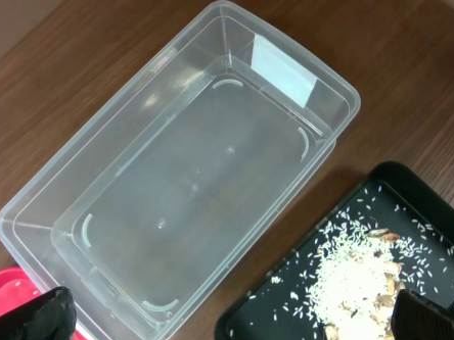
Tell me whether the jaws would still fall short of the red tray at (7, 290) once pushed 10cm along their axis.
yes
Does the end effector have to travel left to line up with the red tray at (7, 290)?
yes
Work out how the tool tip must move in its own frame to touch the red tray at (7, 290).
left 26.2cm, down 20.0cm and forward 22.0cm
